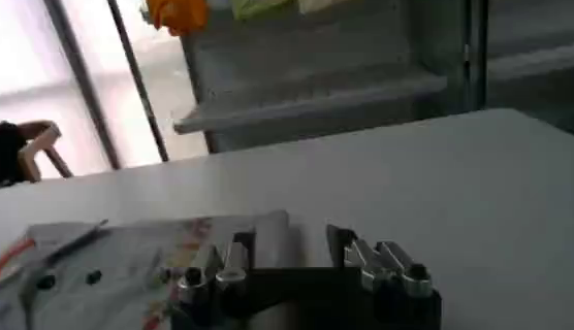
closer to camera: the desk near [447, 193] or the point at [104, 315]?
point at [104, 315]
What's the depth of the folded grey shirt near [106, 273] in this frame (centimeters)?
31.6
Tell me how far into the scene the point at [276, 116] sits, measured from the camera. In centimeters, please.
112.1
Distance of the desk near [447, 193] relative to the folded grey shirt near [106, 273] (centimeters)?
34.7
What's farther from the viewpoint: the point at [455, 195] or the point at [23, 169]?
point at [23, 169]
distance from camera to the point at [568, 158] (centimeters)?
37.5
